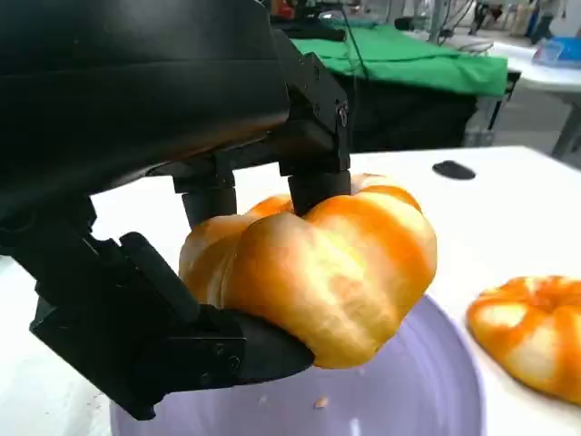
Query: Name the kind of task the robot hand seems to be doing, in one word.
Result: Grasping
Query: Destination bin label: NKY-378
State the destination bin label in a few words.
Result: Bin label NKY-378
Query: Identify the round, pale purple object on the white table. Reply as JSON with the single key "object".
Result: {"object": "plate"}
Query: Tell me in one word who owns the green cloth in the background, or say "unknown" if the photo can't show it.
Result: Unknown
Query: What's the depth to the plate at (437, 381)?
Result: 20.7 centimetres
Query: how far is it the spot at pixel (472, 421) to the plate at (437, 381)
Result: 3.2 centimetres
